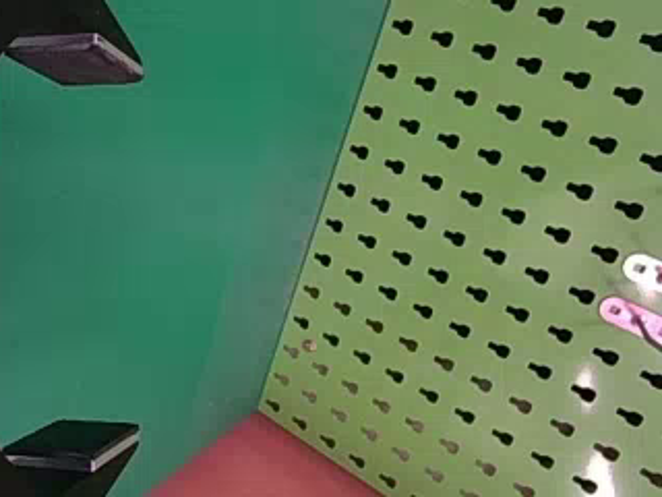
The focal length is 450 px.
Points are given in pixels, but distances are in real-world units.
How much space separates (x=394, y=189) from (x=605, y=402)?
35.9cm

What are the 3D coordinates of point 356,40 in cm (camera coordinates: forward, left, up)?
(51.9, -3.1, 24.2)

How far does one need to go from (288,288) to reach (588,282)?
393 millimetres

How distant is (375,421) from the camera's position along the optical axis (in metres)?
0.65

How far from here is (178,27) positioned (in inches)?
12.50

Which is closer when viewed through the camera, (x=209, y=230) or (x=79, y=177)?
(x=79, y=177)

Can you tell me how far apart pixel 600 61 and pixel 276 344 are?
1.868ft

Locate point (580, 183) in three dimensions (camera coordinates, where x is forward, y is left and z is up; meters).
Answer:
(0.472, -0.274, 0.072)

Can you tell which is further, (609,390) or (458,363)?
(458,363)

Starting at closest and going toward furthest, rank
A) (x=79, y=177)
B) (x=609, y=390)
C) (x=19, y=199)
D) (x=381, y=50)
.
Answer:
(x=19, y=199) < (x=79, y=177) < (x=609, y=390) < (x=381, y=50)

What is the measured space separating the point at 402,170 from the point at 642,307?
0.32 meters

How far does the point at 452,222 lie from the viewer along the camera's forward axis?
1.800ft

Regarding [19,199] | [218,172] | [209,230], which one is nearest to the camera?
[19,199]

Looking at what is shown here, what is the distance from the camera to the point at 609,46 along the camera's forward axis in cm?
44.1

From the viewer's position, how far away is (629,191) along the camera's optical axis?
45.1 cm

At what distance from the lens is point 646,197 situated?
1.461 ft

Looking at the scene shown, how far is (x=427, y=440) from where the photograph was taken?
24.14 inches

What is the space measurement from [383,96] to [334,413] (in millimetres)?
465

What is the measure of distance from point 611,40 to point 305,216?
1.313 feet

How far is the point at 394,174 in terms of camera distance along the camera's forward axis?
574 millimetres

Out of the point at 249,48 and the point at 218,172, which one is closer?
the point at 249,48

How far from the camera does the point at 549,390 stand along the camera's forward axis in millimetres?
524

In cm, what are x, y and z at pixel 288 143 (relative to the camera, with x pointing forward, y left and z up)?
(49.4, 4.6, 11.4)
